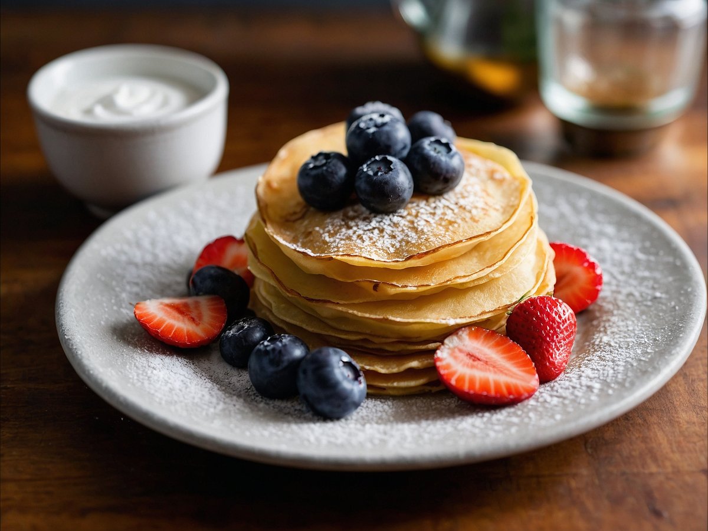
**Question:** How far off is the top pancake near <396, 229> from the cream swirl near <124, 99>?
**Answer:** The Euclidean distance from the cream swirl near <124, 99> to the top pancake near <396, 229> measures 15.1 centimeters.

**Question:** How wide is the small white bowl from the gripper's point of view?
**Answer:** Side to side, the width of the small white bowl is about 7.1 centimeters.

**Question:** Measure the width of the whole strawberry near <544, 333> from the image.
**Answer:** The true width of the whole strawberry near <544, 333> is 2.4 centimeters.

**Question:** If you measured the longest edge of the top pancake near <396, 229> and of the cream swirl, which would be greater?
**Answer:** For the top pancake near <396, 229> versus the cream swirl, the larger object is the top pancake.

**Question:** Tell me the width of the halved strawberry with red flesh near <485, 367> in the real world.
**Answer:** The halved strawberry with red flesh near <485, 367> is approximately 2.1 centimeters in width.

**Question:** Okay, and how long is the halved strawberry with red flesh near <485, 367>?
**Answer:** A ruler laid along the halved strawberry with red flesh near <485, 367> would read about 3.0 centimeters.

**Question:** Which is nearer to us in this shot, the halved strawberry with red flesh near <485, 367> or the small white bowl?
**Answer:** Comparing the halved strawberry with red flesh near <485, 367> with the small white bowl, the nearer to the camera is the halved strawberry with red flesh.

